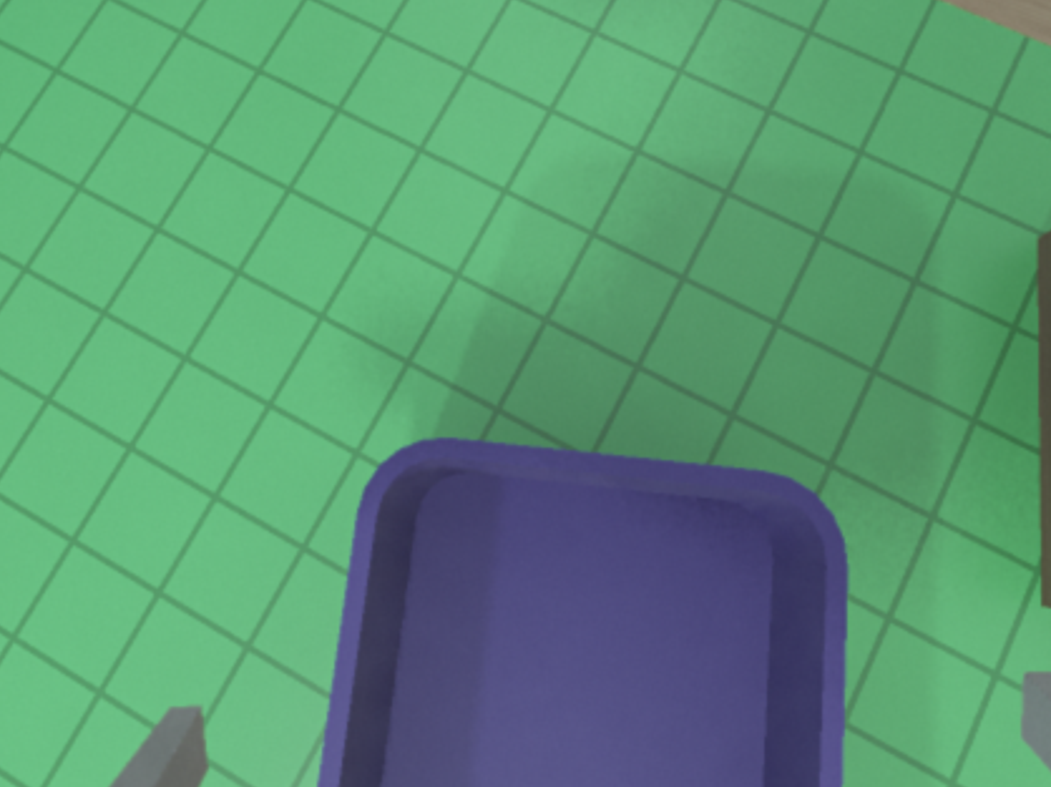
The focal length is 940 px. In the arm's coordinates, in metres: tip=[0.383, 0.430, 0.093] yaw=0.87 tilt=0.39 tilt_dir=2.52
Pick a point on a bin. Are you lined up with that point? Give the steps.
Bin: pixel (584, 687)
Going straight down, the gripper lands at: (591, 626)
Offset right in the image ≈ -0.003 m
Offset up in the image ≈ -0.014 m
Image right, in the arm's axes = (cos(yaw), sin(yaw)) = (cos(0.87), sin(0.87)) = (0.645, 0.764)
Image up, in the arm's axes = (-sin(yaw), cos(yaw)) = (-0.764, 0.645)
Move = offset right × image right + offset up × image up = -0.003 × (0.645, 0.764) + (-0.014) × (-0.764, 0.645) = (0.009, -0.011) m
New position = tip + move = (0.383, 0.430) + (0.009, -0.011) = (0.392, 0.419) m
Distance to move = √(0.009² + (-0.011)²) = 0.014 m
Lined up (within 0.02 m)? 0.014 < 0.02, so yes
